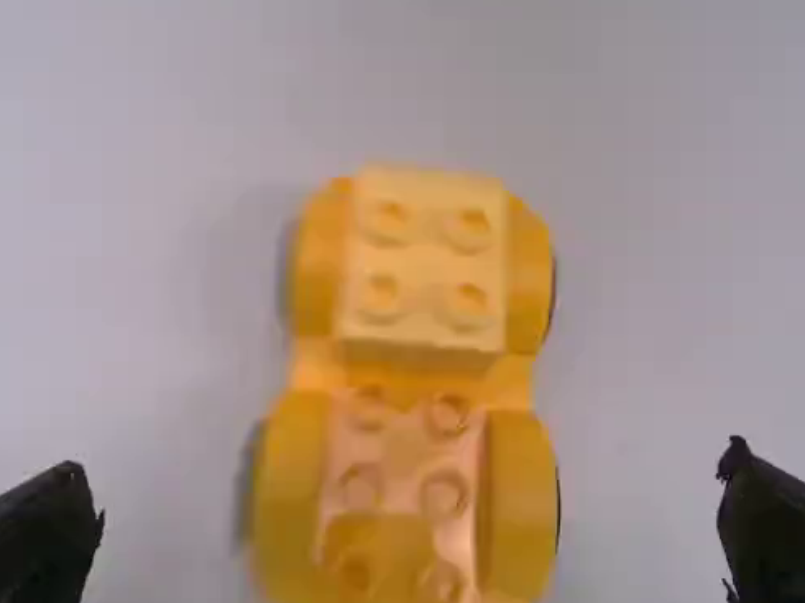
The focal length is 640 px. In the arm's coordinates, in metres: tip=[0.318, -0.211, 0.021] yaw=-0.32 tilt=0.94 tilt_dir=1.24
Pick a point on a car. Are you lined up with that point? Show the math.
Car: pixel (526, 511)
Spot straight below the gripper: (407, 517)
Error right in the image ≈ 0.022 m
Error up in the image ≈ 0.001 m
Image right, in the arm's axes = (cos(yaw), sin(yaw)) = (cos(-0.32), sin(-0.32)) = (0.949, -0.315)
Image up, in the arm's axes = (-sin(yaw), cos(yaw)) = (0.315, 0.949)
Move = error right × image right + error up × image up = 0.022 × (0.949, -0.315) + 0.001 × (0.315, 0.949) = (0.021, -0.006) m
Target = tip + move = (0.318, -0.211) + (0.021, -0.006) = (0.339, -0.217) m
Length of the move = √(0.021² + (-0.006)²) = 0.022 m
Lined up (within 0.02 m)? 0.022 ≥ 0.02, so no
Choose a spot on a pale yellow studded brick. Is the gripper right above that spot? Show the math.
Pale yellow studded brick: pixel (423, 258)
Spot straight below the gripper: (407, 517)
Error right in the image ≈ 0.003 m
Error up in the image ≈ 0.047 m
Image right, in the arm's axes = (cos(yaw), sin(yaw)) = (cos(-0.32), sin(-0.32)) = (0.949, -0.315)
Image up, in the arm's axes = (-sin(yaw), cos(yaw)) = (0.315, 0.949)
Move = error right × image right + error up × image up = 0.003 × (0.949, -0.315) + 0.047 × (0.315, 0.949) = (0.018, 0.044) m
Target = tip + move = (0.318, -0.211) + (0.018, 0.044) = (0.336, -0.167) m
Length of the move = √(0.018² + 0.044²) = 0.048 m
Lined up (within 0.02 m)? 0.048 ≥ 0.02, so no
